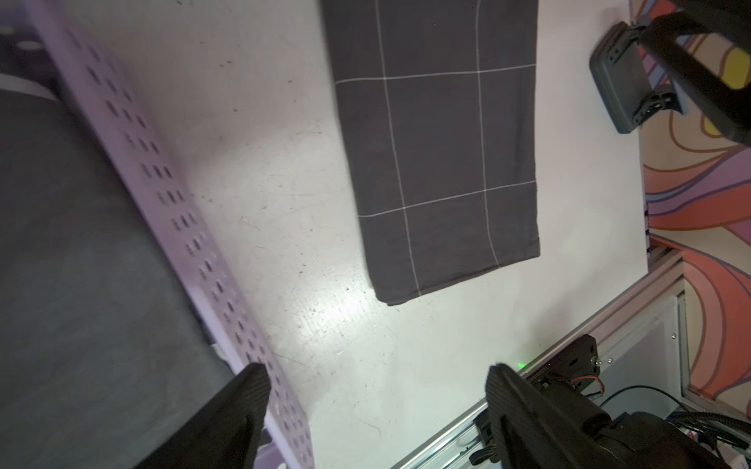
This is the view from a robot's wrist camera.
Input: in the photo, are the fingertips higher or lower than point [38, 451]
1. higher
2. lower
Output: 1. higher
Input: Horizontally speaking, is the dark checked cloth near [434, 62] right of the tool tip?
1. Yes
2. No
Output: 1. Yes
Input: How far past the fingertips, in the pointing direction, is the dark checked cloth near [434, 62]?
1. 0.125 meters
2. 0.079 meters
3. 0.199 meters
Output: 3. 0.199 meters
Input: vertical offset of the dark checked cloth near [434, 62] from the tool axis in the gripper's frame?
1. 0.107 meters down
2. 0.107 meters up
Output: 2. 0.107 meters up
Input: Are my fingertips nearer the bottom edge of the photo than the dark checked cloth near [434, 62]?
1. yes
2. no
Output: 1. yes
